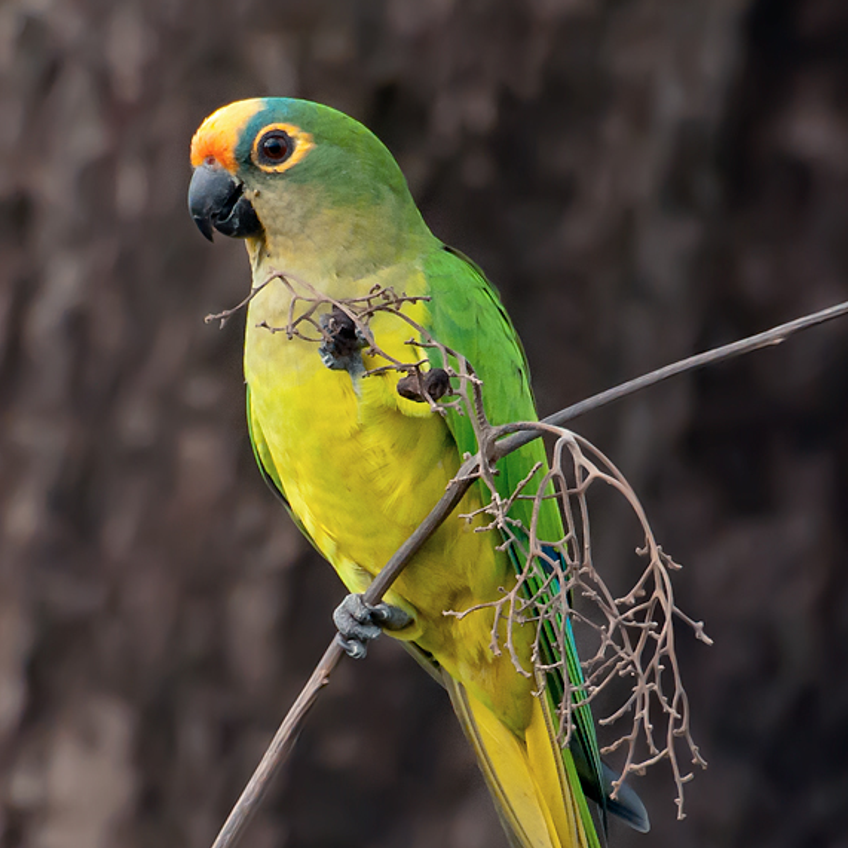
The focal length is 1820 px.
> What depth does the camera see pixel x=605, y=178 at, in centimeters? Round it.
Pixel x=605, y=178 sits about 54 centimeters away.
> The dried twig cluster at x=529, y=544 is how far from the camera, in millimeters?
It's roughly 303 millimeters from the lens.
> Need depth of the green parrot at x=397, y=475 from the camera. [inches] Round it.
It's roughly 16 inches from the lens.
